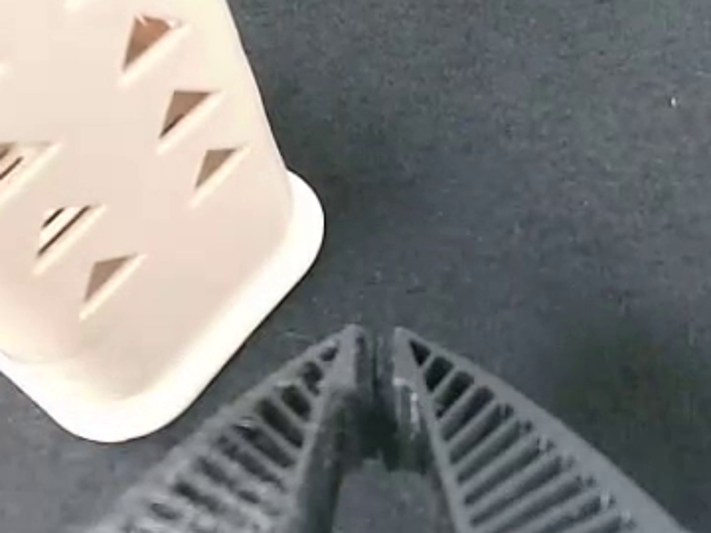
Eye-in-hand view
**What's the depth of the spot at column 407, row 269 in this frame (cm)? No need to be exact.**
19

**Please report the distance between the lens and the spot at column 581, row 380. (Unit: cm) No need to be exact.**
17

**Which one is closer to the lens, the spot at column 271, row 158 or the spot at column 484, row 413, in this image?**
spot at column 484, row 413

**Is the spot at column 34, row 370 more than 6.9cm from where the picture was taken? True or false?**
True

**How far is it from the spot at column 407, row 269 over to the spot at column 271, row 158 (cm)? No need to be exact.**
4

**Please tell me the depth of the spot at column 445, row 269 as seen from the camera. (Unit: cm) No need to be exact.**
19

**How far does the spot at column 682, row 190 lie from the point of view of this shot (cm)? No need to be exact.**
19

**Measure how far the spot at column 682, row 190 and the spot at column 581, row 380 are from each other. (Unit: cm) No need to be exact.**
5

